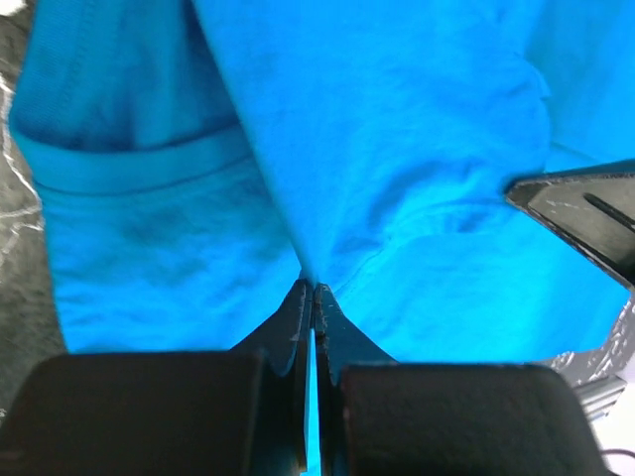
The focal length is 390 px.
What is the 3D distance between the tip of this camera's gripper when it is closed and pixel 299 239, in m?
0.023

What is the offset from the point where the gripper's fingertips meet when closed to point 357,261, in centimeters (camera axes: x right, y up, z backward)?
(2.1, 1.0, -3.9)

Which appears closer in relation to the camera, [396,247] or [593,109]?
[396,247]

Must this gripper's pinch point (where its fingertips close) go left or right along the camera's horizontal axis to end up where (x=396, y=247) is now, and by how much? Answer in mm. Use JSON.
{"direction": "right", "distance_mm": 50}

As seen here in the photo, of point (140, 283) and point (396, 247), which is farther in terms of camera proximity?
point (396, 247)

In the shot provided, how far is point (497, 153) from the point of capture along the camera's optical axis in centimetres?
20.9

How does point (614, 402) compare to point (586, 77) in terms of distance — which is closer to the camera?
point (586, 77)

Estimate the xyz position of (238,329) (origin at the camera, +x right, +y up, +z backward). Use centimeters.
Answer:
(-4.3, -4.7, -20.7)

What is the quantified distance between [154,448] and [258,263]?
0.166 meters

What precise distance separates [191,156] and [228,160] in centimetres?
1.6

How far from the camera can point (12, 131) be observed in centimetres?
12.6

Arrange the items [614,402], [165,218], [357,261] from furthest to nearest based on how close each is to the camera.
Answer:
[614,402] → [357,261] → [165,218]

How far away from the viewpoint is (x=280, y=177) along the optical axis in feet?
0.513

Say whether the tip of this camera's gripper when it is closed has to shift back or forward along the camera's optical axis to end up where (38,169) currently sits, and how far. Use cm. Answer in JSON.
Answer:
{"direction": "back", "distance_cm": 1.9}

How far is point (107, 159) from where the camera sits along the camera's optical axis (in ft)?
0.448

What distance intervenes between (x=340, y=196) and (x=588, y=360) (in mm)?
549

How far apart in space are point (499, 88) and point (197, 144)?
15.8 cm

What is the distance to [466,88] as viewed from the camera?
0.196 metres

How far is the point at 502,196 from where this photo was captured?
0.710 feet

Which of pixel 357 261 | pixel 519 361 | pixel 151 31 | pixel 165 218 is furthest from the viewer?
pixel 519 361

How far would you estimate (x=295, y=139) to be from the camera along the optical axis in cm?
15.8

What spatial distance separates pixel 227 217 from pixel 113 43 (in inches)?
3.04

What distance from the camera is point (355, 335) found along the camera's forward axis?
0.300 ft

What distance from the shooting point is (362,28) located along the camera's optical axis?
164 millimetres

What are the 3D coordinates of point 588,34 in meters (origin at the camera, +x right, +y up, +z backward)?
(0.174, 0.134, -0.247)

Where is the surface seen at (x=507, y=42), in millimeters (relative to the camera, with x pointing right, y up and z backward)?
(99, 105, -201)

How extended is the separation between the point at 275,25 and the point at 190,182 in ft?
0.228
